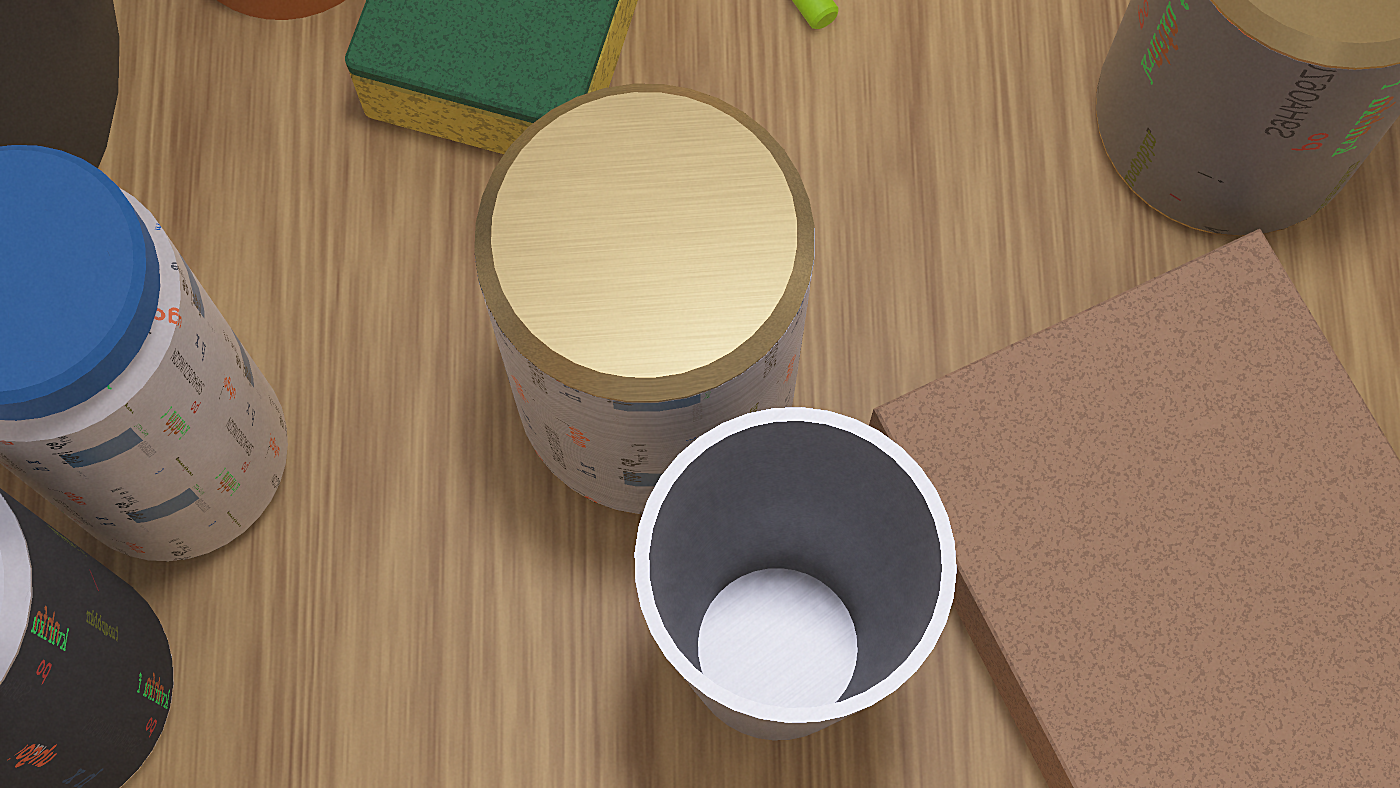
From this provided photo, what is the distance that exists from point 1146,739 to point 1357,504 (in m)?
0.081

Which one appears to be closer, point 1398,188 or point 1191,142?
point 1191,142

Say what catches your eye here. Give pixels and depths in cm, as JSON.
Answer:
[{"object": "cup", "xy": [794, 569], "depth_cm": 51.9}]

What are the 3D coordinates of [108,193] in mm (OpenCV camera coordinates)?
(-119, -40, 404)

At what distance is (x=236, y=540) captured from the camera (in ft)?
1.725

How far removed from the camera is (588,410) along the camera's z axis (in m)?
0.440

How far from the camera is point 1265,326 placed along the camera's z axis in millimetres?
513

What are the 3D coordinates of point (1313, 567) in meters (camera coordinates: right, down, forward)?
(0.151, 0.043, 0.495)

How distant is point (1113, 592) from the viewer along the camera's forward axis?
0.493 metres

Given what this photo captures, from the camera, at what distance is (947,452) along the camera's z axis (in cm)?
50.4

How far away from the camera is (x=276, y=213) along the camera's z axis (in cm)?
55.3

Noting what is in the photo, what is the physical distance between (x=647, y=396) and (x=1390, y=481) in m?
0.199

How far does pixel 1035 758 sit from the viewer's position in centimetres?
50.6

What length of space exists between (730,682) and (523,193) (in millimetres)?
146

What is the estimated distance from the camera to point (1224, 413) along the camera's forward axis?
1.662 feet

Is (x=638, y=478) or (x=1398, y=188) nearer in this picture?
(x=638, y=478)

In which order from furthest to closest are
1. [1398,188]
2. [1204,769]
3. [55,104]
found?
1. [1398,188]
2. [55,104]
3. [1204,769]

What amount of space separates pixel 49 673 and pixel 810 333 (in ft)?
0.719
